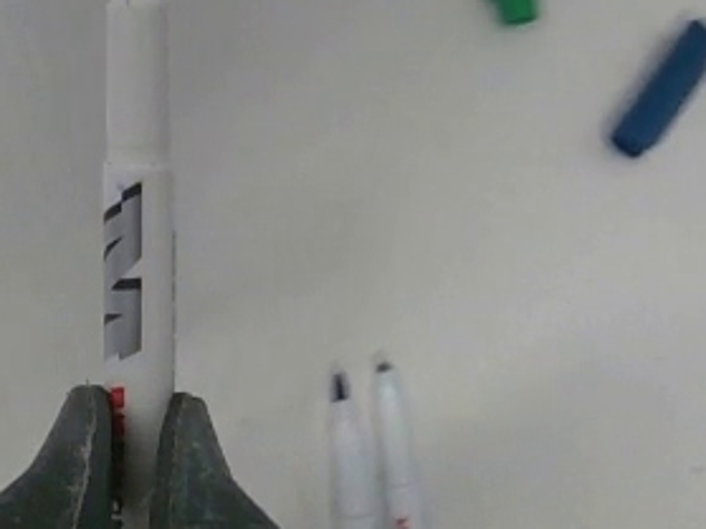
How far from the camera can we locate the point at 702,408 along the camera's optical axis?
0.29 metres

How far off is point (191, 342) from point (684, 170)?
14.9cm

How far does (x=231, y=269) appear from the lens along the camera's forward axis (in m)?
0.24

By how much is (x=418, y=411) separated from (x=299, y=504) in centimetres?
4.0

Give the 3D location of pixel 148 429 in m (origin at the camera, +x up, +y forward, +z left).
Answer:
(-0.021, 0.125, 0.026)

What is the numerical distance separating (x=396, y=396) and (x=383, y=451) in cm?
1.5

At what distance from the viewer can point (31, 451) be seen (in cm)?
22.5

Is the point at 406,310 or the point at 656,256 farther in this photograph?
the point at 656,256

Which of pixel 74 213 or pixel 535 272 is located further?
pixel 535 272

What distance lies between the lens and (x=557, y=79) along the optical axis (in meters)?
0.28

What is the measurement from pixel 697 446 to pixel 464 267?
3.44 inches

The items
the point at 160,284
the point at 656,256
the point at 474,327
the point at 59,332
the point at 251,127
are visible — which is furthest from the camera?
the point at 656,256

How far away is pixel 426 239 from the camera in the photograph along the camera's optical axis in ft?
0.87

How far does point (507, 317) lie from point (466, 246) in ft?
0.07

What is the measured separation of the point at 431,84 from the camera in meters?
0.27

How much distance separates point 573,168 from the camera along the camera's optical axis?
283 millimetres

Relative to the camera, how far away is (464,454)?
0.875 feet

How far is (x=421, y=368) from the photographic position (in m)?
0.26

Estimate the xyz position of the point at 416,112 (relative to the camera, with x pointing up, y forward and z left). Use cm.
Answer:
(3.9, 26.6, -1.6)

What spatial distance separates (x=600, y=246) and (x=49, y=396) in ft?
0.51

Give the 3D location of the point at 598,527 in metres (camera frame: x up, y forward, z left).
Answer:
(-0.072, 0.281, -0.066)

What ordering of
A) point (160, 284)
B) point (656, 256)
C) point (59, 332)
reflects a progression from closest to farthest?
point (160, 284), point (59, 332), point (656, 256)
